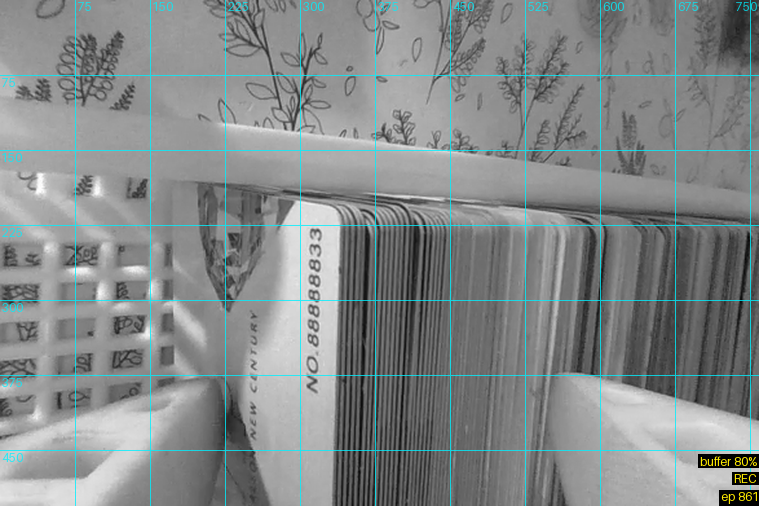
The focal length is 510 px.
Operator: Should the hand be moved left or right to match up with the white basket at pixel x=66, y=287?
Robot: left
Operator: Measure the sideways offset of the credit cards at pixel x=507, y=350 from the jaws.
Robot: 2.1 cm to the right
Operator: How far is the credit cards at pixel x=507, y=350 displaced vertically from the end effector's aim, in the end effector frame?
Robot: 1.2 cm up
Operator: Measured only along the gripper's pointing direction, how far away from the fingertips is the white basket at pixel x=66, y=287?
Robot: 1.3 cm
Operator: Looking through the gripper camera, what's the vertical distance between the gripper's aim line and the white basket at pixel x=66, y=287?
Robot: 1.6 cm up
